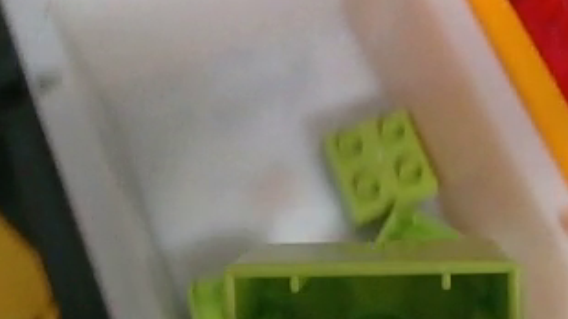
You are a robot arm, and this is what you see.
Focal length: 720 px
Panning which way, right or left, would be a mistake if you want the light green lego at [378, 158] centred in the shot?
Answer: Left
Does the part of the white container at [198, 48] fall inside the right half of the frame?
Answer: No
